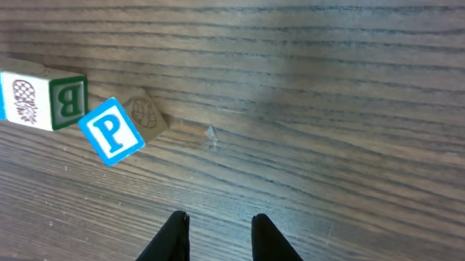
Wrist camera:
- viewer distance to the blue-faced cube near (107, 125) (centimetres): 14
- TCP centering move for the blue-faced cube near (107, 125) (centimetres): 6 to the left and 1 up
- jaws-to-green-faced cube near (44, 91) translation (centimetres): 10 to the left, 3 up and 7 forward
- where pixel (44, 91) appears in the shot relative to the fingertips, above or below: above
